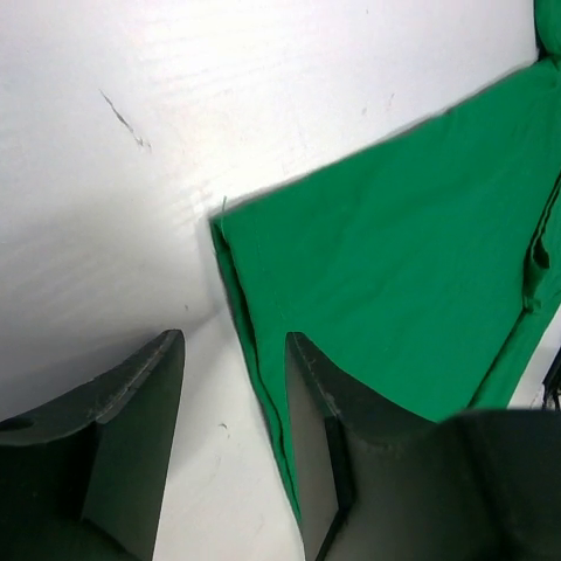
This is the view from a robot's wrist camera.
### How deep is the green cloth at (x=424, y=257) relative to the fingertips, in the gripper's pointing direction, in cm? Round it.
The green cloth at (x=424, y=257) is 11 cm ahead.

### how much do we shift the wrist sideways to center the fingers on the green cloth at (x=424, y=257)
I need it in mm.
That's 111 mm to the right.

